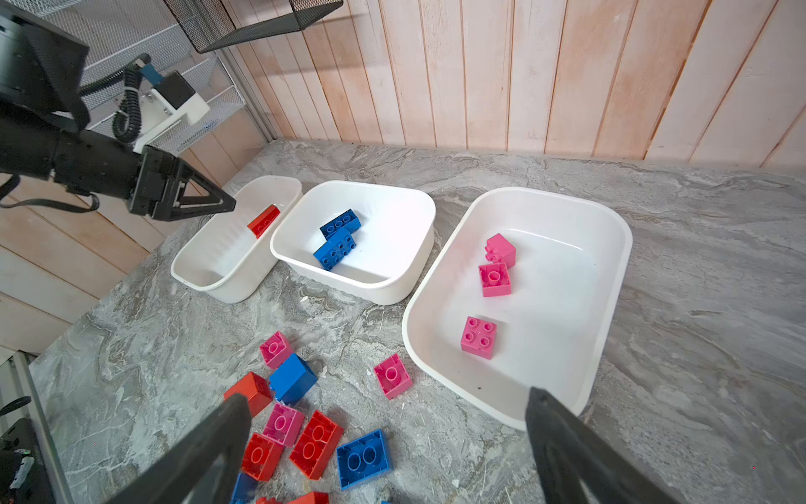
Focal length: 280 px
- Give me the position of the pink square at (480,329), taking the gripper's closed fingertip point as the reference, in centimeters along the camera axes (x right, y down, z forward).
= 10.7, 3.5, 21.3
